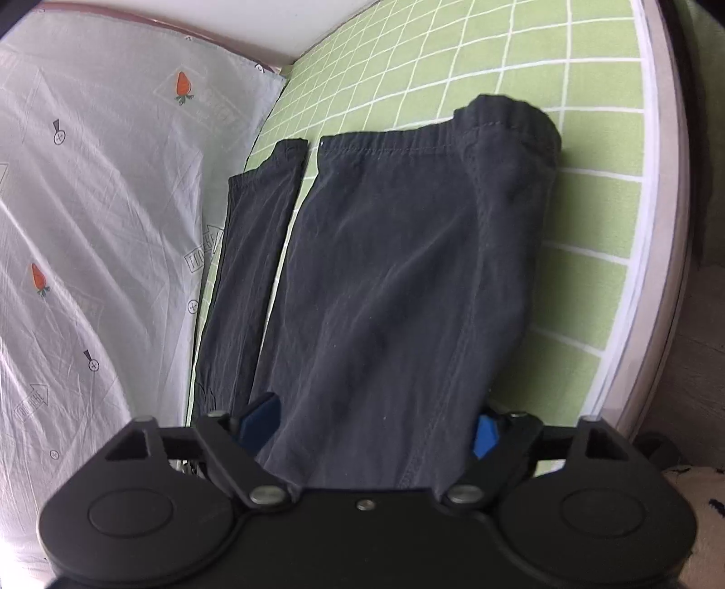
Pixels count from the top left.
distance from the green checked bedcover at pixel column 589, row 172 to the surface at column 314, row 108 ... 37.6 cm
the green checked bedcover at pixel column 589, row 172 distance from viewpoint ... 12.4 cm
farther target (the surface at column 314, row 108, the pale printed sheet at pixel column 99, row 234) ... The pale printed sheet at pixel column 99, row 234
the pale printed sheet at pixel column 99, row 234 → the surface at column 95, row 226 length ... 1.9 cm
the surface at column 136, row 287 depth value ... 56.5 cm
the surface at column 171, row 138 camera range ... 48.7 cm
the surface at column 93, row 332-the surface at column 611, row 104 closer to camera ... The surface at column 611, row 104
